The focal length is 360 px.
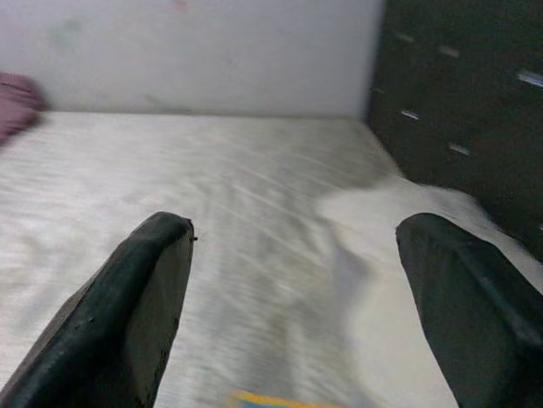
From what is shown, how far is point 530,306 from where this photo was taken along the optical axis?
6.2 centimetres

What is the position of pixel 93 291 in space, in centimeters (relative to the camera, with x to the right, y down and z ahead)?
(-3.2, 1.6, 6.3)

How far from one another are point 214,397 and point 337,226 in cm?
32.5

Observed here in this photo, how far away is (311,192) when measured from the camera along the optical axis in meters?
0.919

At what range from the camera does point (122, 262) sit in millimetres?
70

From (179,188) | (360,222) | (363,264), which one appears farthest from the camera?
(179,188)

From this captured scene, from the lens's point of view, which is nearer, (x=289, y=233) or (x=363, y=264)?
(x=363, y=264)

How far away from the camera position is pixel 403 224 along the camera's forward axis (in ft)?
0.350

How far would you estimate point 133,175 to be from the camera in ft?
3.177

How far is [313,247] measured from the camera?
0.742m

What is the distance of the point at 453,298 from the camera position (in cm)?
7.7

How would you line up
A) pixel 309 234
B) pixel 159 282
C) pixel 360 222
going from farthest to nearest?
pixel 309 234 > pixel 360 222 > pixel 159 282

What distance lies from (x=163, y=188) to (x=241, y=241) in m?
0.294

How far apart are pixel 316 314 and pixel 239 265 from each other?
177mm

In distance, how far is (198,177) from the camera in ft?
3.181

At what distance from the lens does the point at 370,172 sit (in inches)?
39.91

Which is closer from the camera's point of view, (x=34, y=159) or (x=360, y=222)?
(x=360, y=222)

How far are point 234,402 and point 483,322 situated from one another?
0.477m

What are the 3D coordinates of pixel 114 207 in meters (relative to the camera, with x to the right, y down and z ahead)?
(-0.372, 0.007, 0.842)

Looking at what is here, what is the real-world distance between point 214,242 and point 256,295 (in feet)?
0.549

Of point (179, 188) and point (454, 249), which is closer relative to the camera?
point (454, 249)

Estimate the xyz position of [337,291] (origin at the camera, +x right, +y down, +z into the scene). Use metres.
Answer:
(0.100, 0.132, 0.538)

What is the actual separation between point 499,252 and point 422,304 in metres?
0.025
